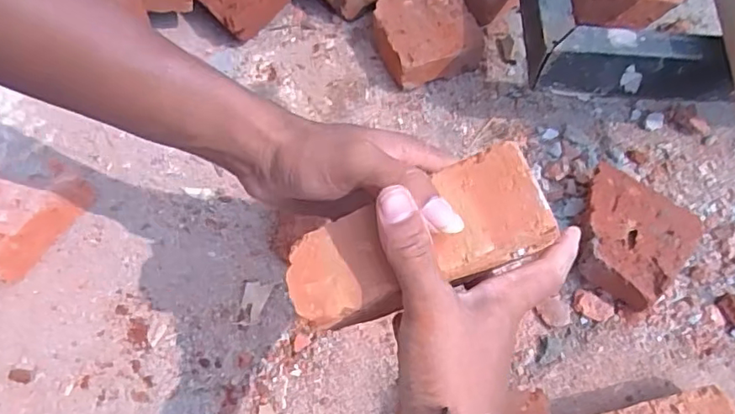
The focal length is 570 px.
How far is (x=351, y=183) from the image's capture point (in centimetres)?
28.8

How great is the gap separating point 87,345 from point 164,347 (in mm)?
70

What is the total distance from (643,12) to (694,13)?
0.344ft

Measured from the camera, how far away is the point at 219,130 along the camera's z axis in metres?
0.304

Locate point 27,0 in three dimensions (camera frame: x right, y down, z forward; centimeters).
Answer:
(-16.3, -9.9, 27.4)

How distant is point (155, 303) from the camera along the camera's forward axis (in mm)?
538

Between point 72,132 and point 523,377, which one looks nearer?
point 523,377

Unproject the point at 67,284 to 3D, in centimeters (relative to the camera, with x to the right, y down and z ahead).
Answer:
(-28.6, 7.4, 54.1)

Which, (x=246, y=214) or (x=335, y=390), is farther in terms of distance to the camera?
(x=246, y=214)

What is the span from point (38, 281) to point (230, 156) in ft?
1.117

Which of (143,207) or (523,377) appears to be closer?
(523,377)

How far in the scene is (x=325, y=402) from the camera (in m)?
0.509

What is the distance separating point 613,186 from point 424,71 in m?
0.232

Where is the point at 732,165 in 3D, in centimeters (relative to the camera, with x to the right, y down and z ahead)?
(40.6, -4.6, 62.9)

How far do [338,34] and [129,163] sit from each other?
0.937 feet

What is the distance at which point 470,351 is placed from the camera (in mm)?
257

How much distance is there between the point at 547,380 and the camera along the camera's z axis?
52.3cm

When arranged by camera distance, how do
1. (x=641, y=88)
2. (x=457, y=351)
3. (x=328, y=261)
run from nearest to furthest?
(x=457, y=351) → (x=328, y=261) → (x=641, y=88)

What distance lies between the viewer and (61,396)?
0.497 m

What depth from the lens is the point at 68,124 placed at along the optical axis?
2.011ft

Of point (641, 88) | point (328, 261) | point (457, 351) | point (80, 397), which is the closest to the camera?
point (457, 351)

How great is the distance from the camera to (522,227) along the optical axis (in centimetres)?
27.2

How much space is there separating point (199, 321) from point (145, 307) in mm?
54
